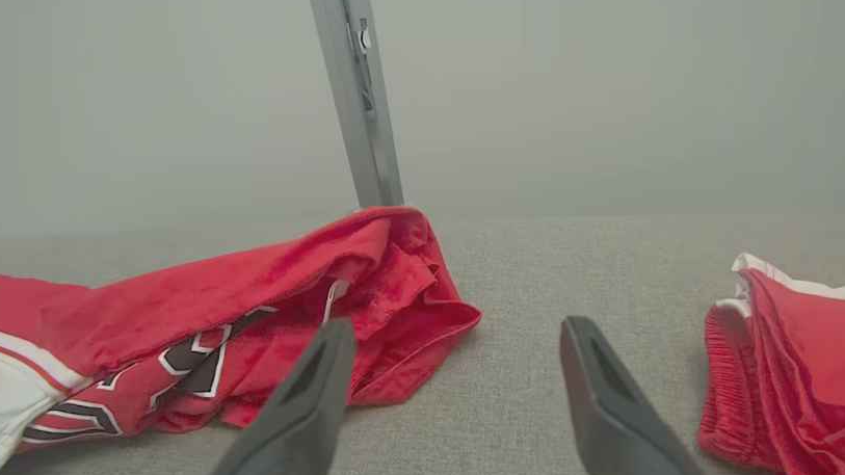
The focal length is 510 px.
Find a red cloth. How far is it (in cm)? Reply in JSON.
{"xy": [185, 339], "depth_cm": 26.2}
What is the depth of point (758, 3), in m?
0.566
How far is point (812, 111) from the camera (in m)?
0.619
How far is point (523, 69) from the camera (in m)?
0.652
